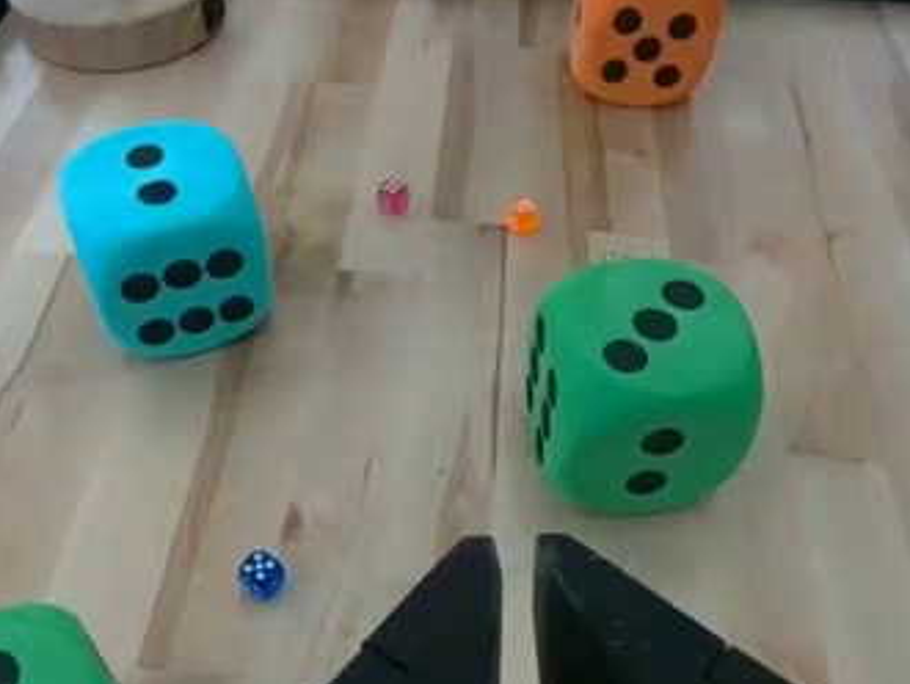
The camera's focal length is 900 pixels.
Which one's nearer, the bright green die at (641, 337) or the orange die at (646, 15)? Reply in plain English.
Of the bright green die at (641, 337) and the orange die at (646, 15), the shallower in depth is the bright green die.
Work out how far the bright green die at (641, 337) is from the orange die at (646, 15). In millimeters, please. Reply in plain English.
The straight-line distance between the bright green die at (641, 337) and the orange die at (646, 15) is 275 mm.
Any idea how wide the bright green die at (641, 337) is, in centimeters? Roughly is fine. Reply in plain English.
The physical width of the bright green die at (641, 337) comes out to 9 cm.
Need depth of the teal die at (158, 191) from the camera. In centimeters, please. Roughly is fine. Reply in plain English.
The distance from the camera to the teal die at (158, 191) is 39 cm.
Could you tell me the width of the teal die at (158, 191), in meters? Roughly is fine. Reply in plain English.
To fit around the teal die at (158, 191), the fingers should spread 0.08 m.
